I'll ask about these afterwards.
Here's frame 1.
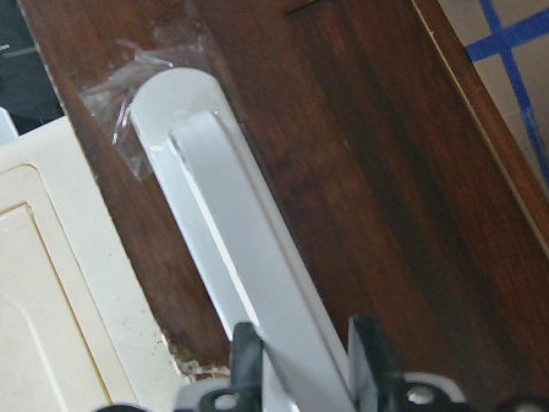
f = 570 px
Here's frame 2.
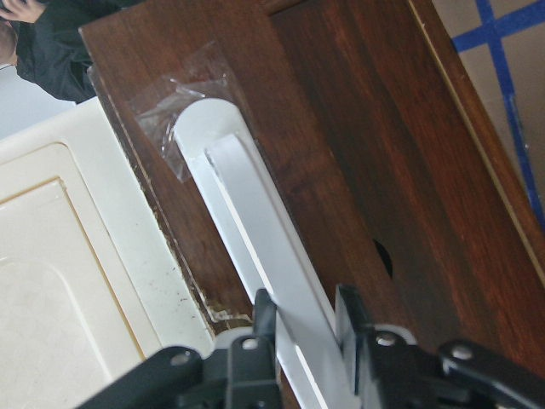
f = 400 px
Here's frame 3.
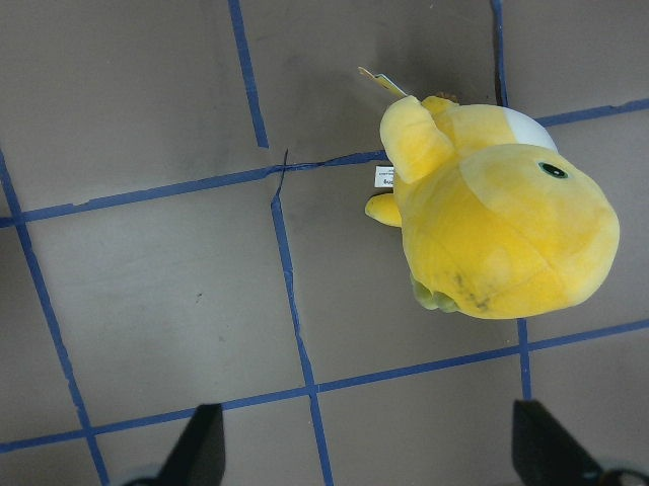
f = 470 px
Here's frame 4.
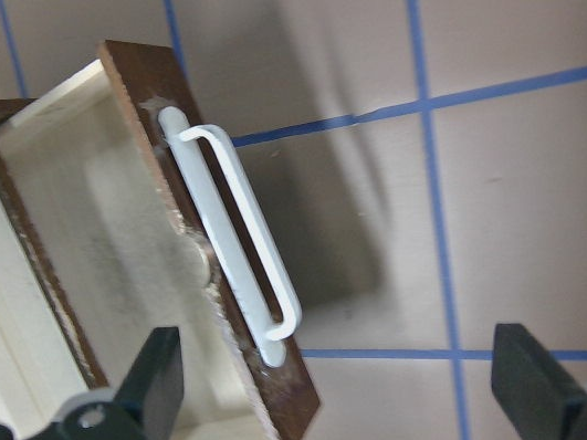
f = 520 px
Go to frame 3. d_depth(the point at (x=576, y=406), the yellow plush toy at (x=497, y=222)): 28.0 cm
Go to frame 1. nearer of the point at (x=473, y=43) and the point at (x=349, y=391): the point at (x=349, y=391)
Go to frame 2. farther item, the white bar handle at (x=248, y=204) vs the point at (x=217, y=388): the white bar handle at (x=248, y=204)
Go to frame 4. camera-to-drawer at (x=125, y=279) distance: 45.2 cm
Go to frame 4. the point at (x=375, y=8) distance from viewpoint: 43.6 cm
